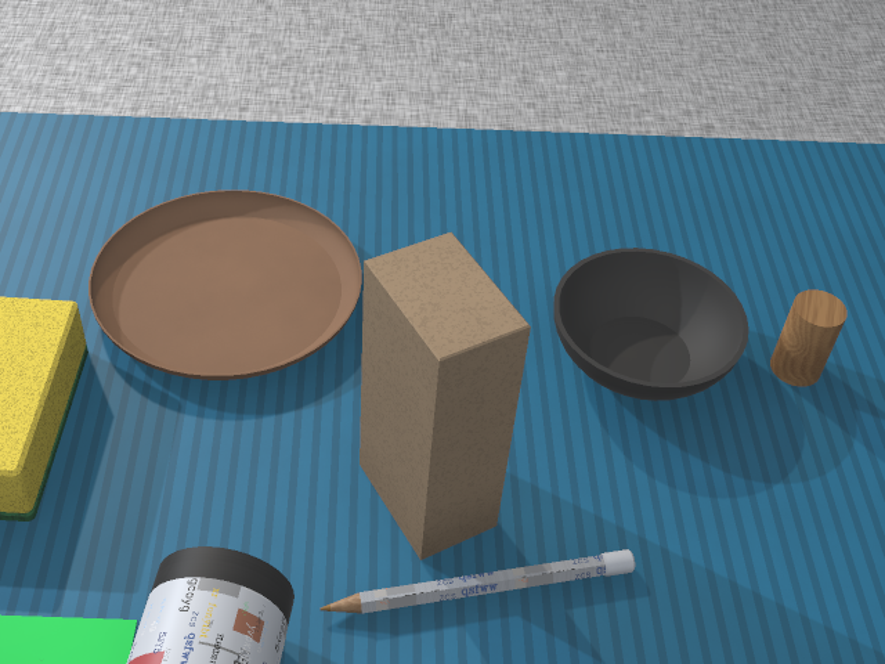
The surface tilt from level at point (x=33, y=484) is 89°.
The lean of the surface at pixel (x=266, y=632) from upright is 34°.
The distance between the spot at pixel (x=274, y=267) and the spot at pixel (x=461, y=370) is 24.9 centimeters.
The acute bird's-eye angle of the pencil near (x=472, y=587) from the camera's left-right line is 12°.
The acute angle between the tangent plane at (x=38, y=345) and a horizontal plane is 0°.
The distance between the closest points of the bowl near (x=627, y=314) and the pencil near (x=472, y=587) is 8.6 centimeters.
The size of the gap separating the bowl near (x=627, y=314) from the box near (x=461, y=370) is 7.9 centimeters.
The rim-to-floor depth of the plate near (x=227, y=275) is 1.1 centimeters.
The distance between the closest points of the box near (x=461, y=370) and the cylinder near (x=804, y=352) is 19.4 centimeters.
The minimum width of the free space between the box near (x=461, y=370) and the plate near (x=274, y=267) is 6.8 centimeters.
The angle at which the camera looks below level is 46°.
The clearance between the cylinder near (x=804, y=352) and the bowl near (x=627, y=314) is 2.2 centimeters.
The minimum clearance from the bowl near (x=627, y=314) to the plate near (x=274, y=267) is 11.0 centimeters.
